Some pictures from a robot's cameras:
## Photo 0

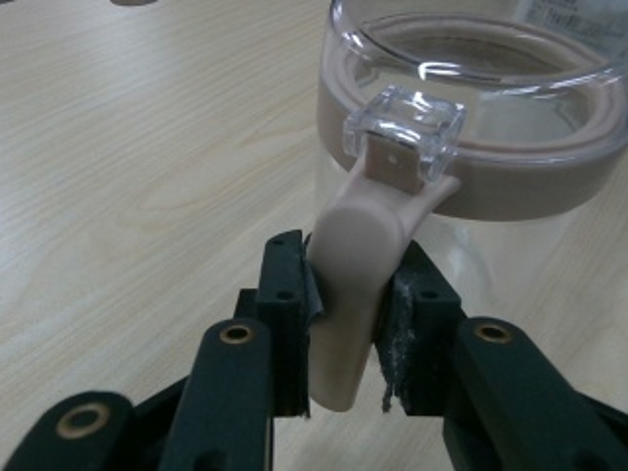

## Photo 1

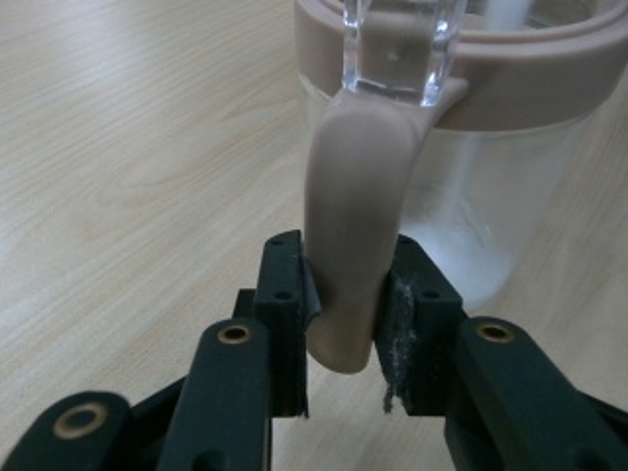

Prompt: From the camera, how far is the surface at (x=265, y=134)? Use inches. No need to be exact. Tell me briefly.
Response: Approximately 9 inches.

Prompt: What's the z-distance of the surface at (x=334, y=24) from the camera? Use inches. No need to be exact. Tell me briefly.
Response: Depth: 3 inches.

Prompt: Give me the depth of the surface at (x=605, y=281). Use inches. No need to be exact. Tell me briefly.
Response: About 6 inches from the camera.

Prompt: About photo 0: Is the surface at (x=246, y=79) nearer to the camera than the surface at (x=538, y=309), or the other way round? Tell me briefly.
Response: The surface at (x=538, y=309).

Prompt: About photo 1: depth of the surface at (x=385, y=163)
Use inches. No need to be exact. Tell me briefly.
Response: Looks like 3 inches.

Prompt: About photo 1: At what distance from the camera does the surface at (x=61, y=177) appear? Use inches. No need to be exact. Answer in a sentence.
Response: That's 8 inches.

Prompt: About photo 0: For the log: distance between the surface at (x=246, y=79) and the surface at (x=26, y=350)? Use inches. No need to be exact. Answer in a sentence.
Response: I get 9 inches.

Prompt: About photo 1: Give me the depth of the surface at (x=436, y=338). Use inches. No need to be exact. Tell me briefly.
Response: 3 inches.

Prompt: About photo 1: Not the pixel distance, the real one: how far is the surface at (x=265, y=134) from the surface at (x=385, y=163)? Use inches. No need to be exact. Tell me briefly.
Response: About 6 inches apart.

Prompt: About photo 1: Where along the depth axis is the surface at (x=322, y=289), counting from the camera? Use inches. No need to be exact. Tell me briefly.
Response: 3 inches or so.

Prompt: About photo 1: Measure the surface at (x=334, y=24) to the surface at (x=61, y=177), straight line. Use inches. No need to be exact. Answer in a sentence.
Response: It comes to 6 inches.

